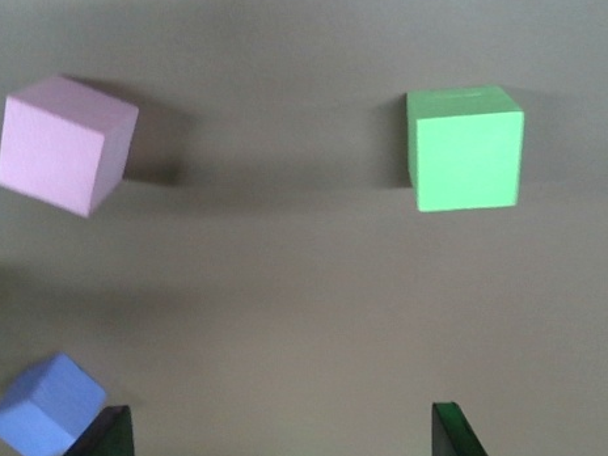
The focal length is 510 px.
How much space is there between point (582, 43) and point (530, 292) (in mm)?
193

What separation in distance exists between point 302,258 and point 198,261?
0.085m

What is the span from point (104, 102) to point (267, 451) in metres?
0.375

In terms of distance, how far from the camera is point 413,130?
314mm

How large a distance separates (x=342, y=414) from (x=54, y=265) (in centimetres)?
29.4

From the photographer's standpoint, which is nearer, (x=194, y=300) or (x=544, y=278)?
(x=544, y=278)

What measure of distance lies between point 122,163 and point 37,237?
0.374 ft

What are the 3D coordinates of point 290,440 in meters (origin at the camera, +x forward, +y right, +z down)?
(0.513, -0.014, 0.215)

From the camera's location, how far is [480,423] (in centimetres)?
48.1

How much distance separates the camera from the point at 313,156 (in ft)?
1.197

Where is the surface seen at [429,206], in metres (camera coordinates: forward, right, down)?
(0.313, 0.078, -0.013)

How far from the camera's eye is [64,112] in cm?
30.9

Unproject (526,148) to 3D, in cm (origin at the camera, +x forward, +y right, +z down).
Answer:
(34.9, 15.6, -5.5)

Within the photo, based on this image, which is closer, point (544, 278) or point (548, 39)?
point (548, 39)

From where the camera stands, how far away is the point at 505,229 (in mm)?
381

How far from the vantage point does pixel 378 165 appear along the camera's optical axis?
1.195 ft

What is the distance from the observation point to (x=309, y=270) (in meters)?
0.412

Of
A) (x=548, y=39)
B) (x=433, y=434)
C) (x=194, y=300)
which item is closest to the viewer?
(x=433, y=434)

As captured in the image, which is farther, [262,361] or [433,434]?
[262,361]

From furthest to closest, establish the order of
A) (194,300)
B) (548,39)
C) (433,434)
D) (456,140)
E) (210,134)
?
1. (194,300)
2. (210,134)
3. (548,39)
4. (456,140)
5. (433,434)

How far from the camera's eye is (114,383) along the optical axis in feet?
1.608

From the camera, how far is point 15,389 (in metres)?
0.465

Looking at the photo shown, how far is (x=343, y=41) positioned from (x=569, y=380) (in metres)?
0.356
